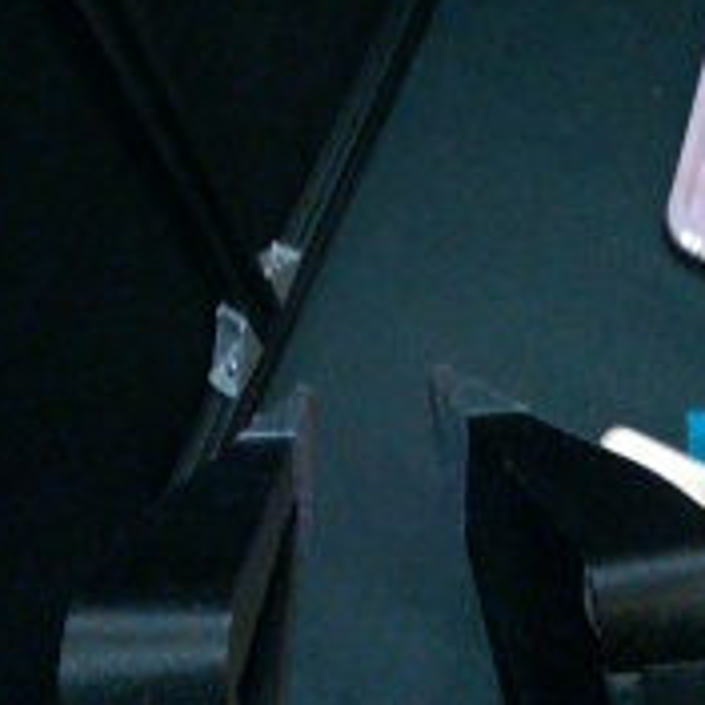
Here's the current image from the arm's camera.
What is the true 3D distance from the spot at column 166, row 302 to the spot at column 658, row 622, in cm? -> 29.3 cm.
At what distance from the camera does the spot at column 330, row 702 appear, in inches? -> 13.0 in.
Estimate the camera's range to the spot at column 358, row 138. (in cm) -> 43.4 cm.
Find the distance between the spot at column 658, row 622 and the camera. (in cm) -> 7.2 cm.
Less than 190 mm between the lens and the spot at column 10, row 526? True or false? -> False.
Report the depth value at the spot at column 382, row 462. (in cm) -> 36.6 cm.
